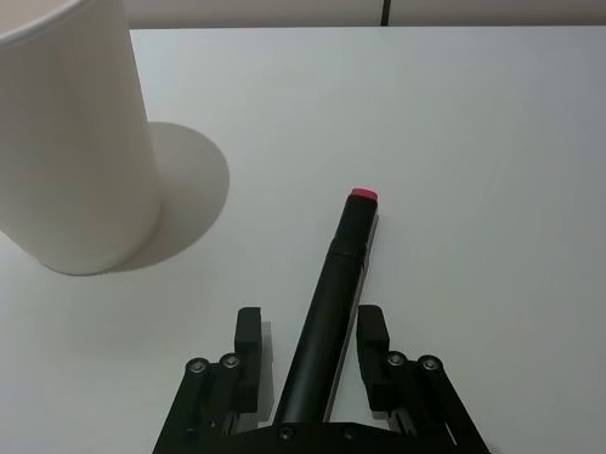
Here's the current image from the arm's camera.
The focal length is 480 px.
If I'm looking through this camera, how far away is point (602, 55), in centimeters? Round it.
29 centimeters, roughly.
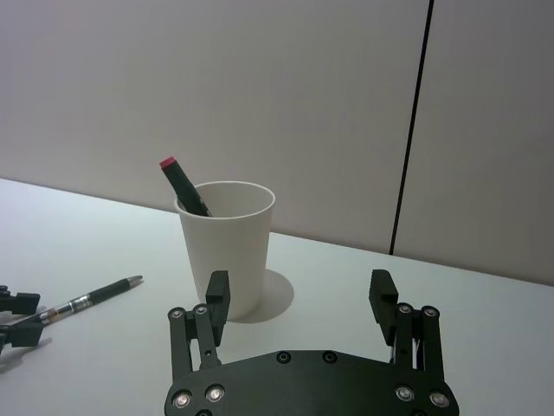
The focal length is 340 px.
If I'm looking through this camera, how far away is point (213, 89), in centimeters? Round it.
45 centimeters, roughly.
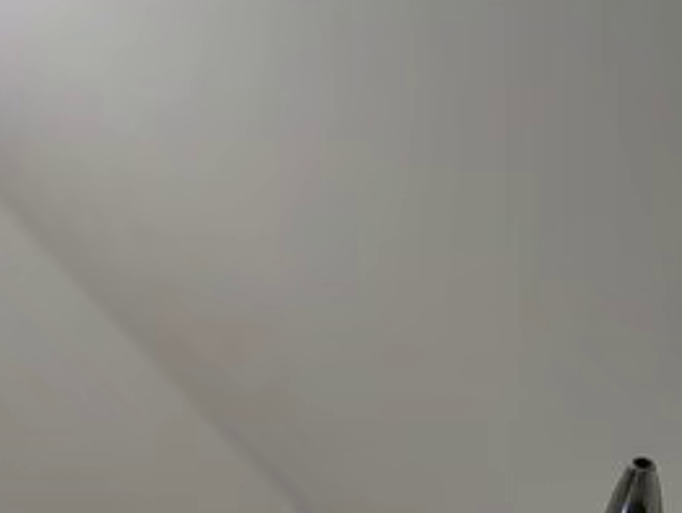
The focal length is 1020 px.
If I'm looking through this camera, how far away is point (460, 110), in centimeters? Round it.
54 centimeters, roughly.
